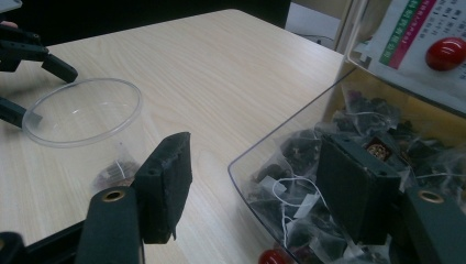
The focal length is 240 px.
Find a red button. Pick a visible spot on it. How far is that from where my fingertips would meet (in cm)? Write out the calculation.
Where the fingertips would meet: at (251, 145), depth: about 11.2 cm
Red button: at (445, 53), depth: about 12.4 cm
Ahead = object depth - fingertip depth = 12.4 - 11.2 = 1.2 cm
Right of the fingertips: about 10.3 cm
Down from the fingertips: about -4.8 cm
Distance = sqrt(ahead^2 + right^2 + down^2) = sqrt(1.2^2 + 10.3^2 + (-4.8)^2) = 11.4 cm
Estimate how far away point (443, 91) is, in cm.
14.2
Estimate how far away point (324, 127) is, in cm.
20.7
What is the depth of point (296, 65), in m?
0.395
